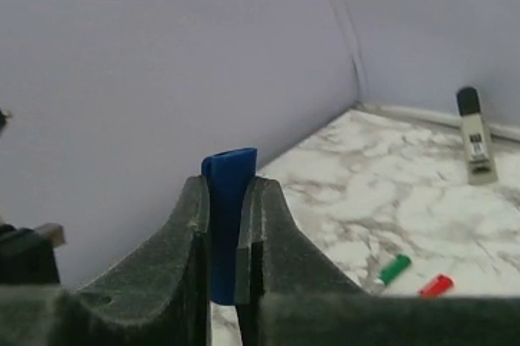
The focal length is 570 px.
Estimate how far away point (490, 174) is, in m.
0.657
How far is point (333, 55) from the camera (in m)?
0.945
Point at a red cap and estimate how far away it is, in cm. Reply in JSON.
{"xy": [435, 284], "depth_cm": 53.5}
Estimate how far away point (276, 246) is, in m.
0.095
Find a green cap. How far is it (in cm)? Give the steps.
Position in the image: (392, 269)
Edges: (379, 282), (407, 257)
Size in the image = √((407 - 379)² + (282 - 257)²) = 38 px
True size ≈ 4.0 cm
Depth = focal length · true size / size in the image = 570 · 4.0 / 38 = 60.0 cm
